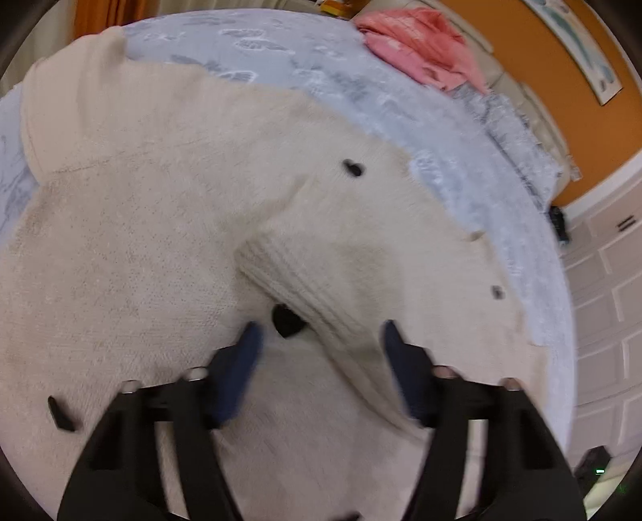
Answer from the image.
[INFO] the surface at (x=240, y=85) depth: 0.190 m
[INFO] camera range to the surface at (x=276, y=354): 0.116 m
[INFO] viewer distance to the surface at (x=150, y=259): 0.104 m
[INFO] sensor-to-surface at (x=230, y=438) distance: 0.088 m
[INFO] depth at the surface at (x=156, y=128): 0.131 m
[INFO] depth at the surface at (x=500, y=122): 0.829 m
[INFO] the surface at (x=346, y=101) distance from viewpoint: 0.264 m
